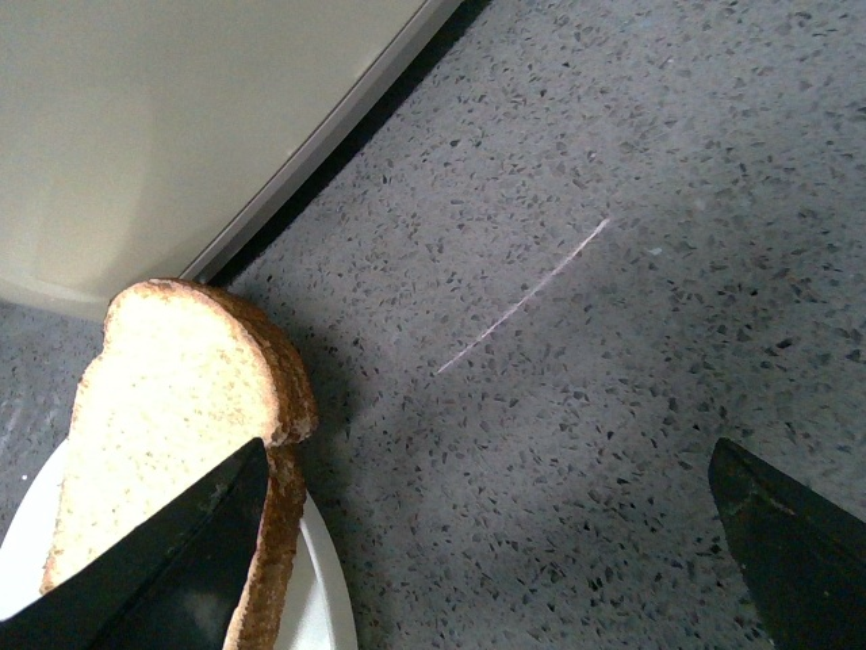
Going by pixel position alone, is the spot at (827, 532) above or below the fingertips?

below

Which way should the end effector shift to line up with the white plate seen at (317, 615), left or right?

left

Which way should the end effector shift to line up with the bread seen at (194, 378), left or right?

left

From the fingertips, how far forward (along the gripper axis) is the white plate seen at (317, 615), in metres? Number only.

0.015

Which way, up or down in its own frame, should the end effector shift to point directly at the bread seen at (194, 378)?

down

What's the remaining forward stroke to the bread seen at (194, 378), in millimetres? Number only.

53

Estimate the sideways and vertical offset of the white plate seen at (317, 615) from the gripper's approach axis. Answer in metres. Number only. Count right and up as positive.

-0.041, -0.076

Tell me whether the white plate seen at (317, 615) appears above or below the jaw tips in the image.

below

